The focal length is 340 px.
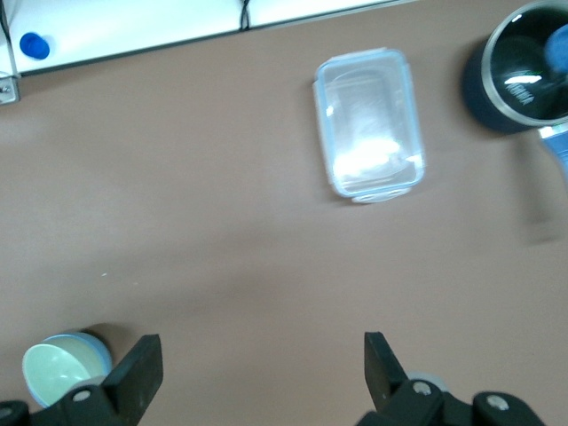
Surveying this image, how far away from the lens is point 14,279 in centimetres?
61.3

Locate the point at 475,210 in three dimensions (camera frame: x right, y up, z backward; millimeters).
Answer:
(315, 6, -568)

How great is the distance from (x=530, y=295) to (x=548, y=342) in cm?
8.5

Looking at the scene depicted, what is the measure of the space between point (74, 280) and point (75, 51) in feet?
1.310

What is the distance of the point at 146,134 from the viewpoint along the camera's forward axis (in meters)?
0.588

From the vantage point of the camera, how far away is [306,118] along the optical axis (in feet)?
1.881

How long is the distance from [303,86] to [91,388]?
0.542 meters

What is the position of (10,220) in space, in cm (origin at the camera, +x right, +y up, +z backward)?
(-49.3, -1.1, -60.8)

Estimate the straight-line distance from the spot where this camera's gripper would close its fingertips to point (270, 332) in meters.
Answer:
0.456

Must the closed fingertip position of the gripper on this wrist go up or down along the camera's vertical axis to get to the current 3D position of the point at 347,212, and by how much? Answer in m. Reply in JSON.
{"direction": "up", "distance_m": 0.063}

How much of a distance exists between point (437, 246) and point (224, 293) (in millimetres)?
371

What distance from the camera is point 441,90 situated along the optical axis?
561 mm

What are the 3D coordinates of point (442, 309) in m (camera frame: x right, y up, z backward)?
(0.265, -0.161, -0.580)

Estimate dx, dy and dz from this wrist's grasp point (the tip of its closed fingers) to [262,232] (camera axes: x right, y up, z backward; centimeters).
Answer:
(-3.0, 3.0, -42.3)

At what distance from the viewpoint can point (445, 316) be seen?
58.0 centimetres

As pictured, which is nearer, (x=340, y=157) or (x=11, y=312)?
(x=340, y=157)

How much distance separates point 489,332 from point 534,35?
46.6 centimetres

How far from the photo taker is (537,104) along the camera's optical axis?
0.489m

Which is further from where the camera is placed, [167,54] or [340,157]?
[167,54]

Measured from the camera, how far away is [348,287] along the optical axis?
585 millimetres

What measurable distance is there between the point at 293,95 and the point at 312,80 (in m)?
0.041

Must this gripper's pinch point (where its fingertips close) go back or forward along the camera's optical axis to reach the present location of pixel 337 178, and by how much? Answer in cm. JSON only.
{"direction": "forward", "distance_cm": 36.2}

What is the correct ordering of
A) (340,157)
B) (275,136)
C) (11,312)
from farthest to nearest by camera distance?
(11,312) > (275,136) > (340,157)

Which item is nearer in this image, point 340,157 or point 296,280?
point 340,157

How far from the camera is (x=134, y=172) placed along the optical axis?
0.592 metres

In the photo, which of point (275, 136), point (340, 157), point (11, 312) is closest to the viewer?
point (340, 157)

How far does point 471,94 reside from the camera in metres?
0.530
